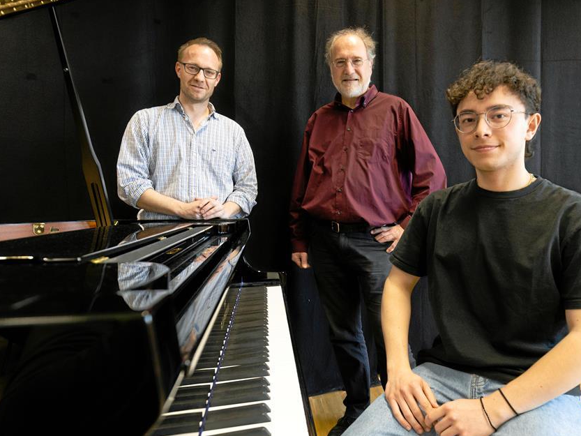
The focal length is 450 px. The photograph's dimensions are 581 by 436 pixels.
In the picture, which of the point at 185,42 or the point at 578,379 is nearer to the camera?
the point at 578,379

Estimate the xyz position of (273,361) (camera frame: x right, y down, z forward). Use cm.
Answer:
(-3, 29, 91)

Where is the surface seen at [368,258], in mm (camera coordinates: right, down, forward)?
(356, 184, 2053)

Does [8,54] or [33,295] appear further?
[8,54]

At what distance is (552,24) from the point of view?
8.88ft

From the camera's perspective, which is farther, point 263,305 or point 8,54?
point 8,54

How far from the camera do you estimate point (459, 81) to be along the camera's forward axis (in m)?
1.20

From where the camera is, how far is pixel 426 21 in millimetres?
2555

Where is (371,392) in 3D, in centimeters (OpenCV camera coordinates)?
(45, 97, 251)

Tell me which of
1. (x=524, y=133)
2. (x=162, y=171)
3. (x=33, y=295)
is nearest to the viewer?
(x=33, y=295)

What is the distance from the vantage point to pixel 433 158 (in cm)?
213

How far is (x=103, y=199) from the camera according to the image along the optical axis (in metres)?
1.67

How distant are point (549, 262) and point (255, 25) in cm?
198

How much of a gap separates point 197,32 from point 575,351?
7.46ft

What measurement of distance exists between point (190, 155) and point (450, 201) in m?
1.25

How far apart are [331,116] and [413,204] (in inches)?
23.2

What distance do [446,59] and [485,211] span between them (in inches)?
67.9

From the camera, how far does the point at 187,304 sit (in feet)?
2.23

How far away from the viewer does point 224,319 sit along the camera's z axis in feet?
3.57

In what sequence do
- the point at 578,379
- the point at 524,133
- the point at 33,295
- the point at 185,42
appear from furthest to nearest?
1. the point at 185,42
2. the point at 524,133
3. the point at 578,379
4. the point at 33,295

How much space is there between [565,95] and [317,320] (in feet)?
6.68

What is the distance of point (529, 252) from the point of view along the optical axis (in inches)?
41.8

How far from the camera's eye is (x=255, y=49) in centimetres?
245
